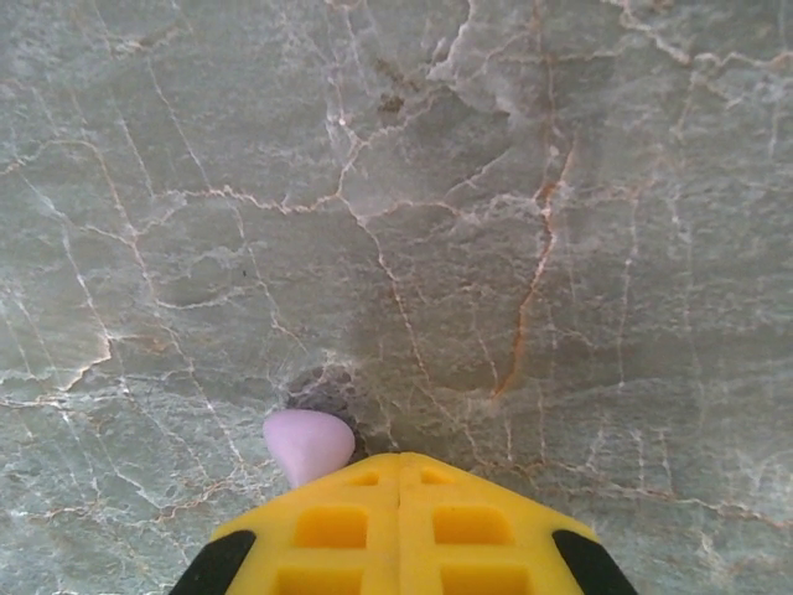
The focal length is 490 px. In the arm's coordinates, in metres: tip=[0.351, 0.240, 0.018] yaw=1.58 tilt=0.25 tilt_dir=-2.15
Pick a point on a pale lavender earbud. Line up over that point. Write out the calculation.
Pale lavender earbud: pixel (310, 443)
Going straight down, the gripper lands at: (403, 475)
Offset right in the image: about -0.015 m
Offset up in the image: about 0.011 m
Image right, in the arm's axes = (cos(yaw), sin(yaw)) = (cos(1.58), sin(1.58)) = (-0.009, 1.000)
Image up, in the arm's axes = (-sin(yaw), cos(yaw)) = (-1.000, -0.009)
Move = offset right * image right + offset up * image up = -0.015 * (-0.009, 1.000) + 0.011 * (-1.000, -0.009) = (-0.011, -0.015) m
Target = tip + move = (0.351, 0.240) + (-0.011, -0.015) = (0.340, 0.225) m
Distance to move = sqrt((-0.011)^2 + (-0.015)^2) = 0.019 m
Lined up to begin with (within 0.02 m)? 0.019 < 0.02, so yes
